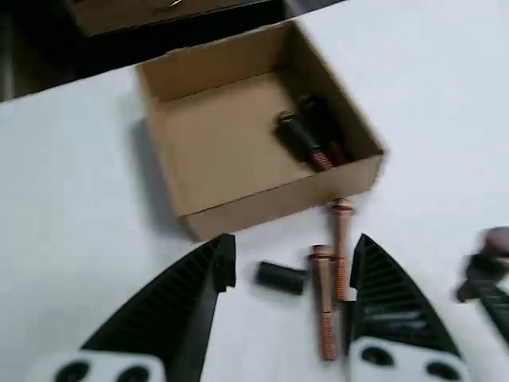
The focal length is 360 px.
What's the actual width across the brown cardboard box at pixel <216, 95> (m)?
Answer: 0.147 metres
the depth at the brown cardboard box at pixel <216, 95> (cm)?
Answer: 35.1 centimetres
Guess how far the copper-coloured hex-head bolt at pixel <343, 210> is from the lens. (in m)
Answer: 0.267 metres
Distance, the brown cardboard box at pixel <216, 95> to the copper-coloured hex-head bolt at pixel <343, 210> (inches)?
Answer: 6.7 inches
